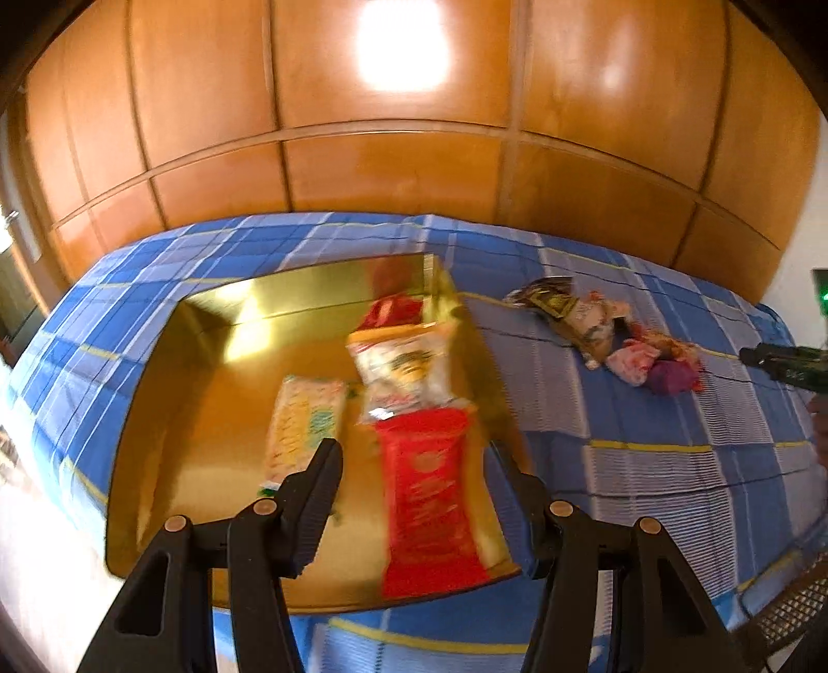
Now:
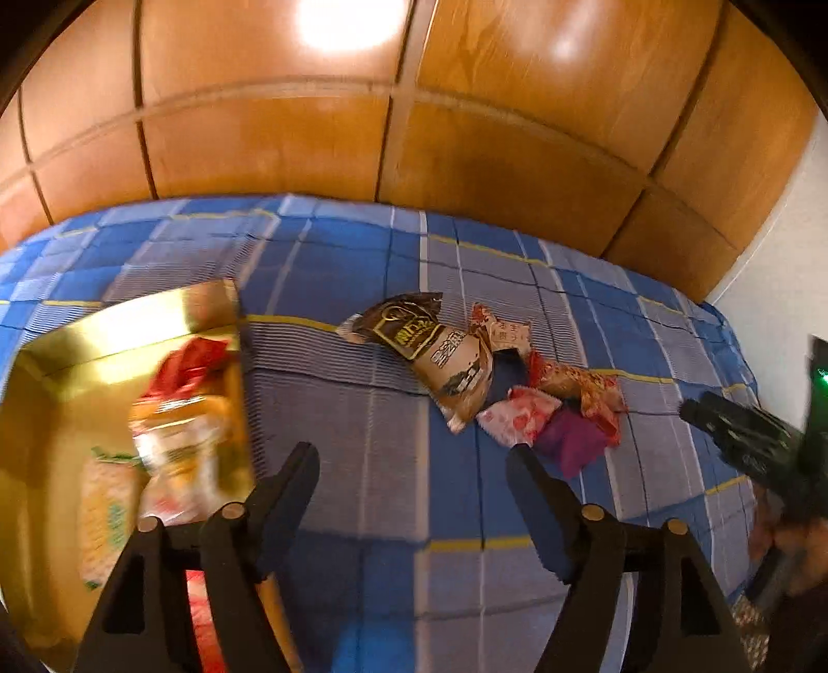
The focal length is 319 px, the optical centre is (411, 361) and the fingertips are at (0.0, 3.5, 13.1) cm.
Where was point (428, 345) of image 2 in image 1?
[570, 308]
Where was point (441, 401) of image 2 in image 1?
[583, 347]
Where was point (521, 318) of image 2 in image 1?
[622, 301]
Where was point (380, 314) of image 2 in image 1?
[532, 289]
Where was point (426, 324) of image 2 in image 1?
[566, 296]
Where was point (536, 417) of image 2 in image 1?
[647, 358]
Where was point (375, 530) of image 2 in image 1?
[554, 428]
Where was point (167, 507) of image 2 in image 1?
[396, 400]
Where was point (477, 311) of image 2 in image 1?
[593, 294]
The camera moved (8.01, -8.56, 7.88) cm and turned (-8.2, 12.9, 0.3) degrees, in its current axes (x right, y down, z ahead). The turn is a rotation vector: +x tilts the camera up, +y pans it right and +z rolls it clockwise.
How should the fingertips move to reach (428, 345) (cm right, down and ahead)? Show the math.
Same point in image 1: (570, 308)
Lens distortion: too large to triangulate
Depth ≈ 22.7 cm
Right of the camera = (x - centre x) * depth / focal length = (428 - 411) * 22.7 / 319 = 1.2 cm
Down from the camera = (y - centre y) * depth / focal length = (345 - 361) * 22.7 / 319 = -1.1 cm
From the fingertips = (right, down, depth) - fingertips = (1.2, -1.1, 22.7) - (0.0, 3.5, 13.1) = (1.2, -4.6, 9.6) cm
Would the fingertips close on that exact spot? no
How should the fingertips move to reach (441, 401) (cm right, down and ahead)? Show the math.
Same point in image 1: (583, 347)
Lens distortion: large, but it has little effect on this depth
Without the rotation = (583, 347) rotated by (8.2, -12.9, -0.3) degrees = (501, 303)
Shift in y = 303 - 401 = -98 px
Pixels from centre = 303 - 361 = -58 px
Depth = (focal length * move down - pixels from centre * move ahead) / shift = (319 * (-8.56) - (-58) * 7.88) / (-98) = (-2730.64 - (-457.04)) / (-98) = -2273.6 / (-98) = 23.2 cm
Right of the camera = (x - centre x) * depth / focal length = (441 - 411) * 23.2 / 319 = 2.2 cm
Down from the camera = (y - centre y) * depth / focal length = (401 - 361) * 23.2 / 319 = 2.9 cm
From the fingertips = (right, down, depth) - fingertips = (2.2, 2.9, 23.2) - (0.0, 3.5, 13.1) = (2.2, -0.6, 10.1) cm
Would the fingertips close on that exact spot? no
